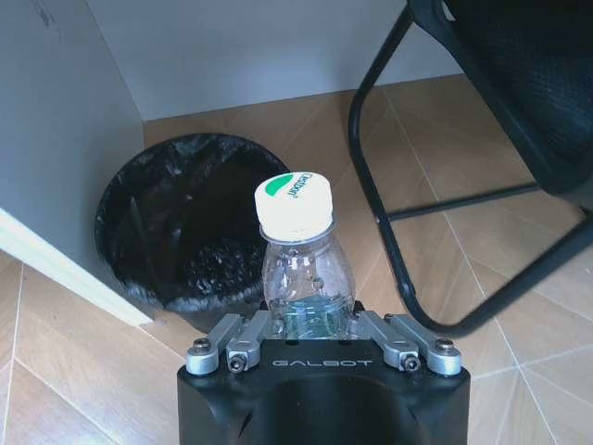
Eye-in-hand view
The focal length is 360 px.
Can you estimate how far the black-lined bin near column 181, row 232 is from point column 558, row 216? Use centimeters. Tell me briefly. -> roughly 77.0 cm
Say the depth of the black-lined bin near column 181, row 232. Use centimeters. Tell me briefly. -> The black-lined bin near column 181, row 232 sits about 60.0 cm away.
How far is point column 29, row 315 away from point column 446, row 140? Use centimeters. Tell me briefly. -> I get 93.3 cm.
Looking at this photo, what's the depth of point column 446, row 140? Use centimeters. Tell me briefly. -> It's roughly 85.5 cm from the lens.
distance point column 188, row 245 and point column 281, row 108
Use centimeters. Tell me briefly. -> Approximately 44.0 cm.
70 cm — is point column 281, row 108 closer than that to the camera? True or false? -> False
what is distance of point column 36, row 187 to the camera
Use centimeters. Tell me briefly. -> I'd say 34.6 cm.
